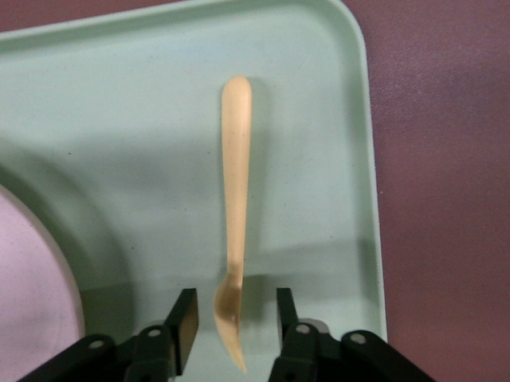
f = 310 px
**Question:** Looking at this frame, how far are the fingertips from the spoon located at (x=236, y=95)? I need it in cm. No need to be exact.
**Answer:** 11 centimeters.

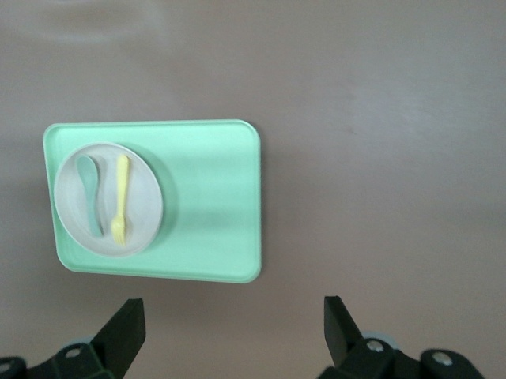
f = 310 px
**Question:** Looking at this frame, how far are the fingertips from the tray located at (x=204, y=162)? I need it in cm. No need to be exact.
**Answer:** 35 centimeters.

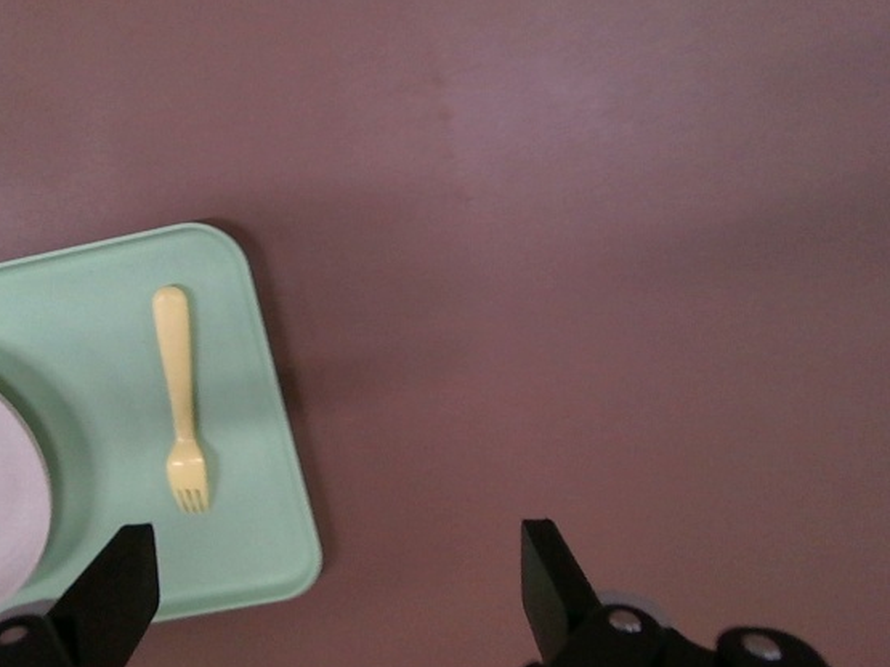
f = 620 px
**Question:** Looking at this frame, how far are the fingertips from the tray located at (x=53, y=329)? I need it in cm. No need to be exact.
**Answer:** 31 centimeters.

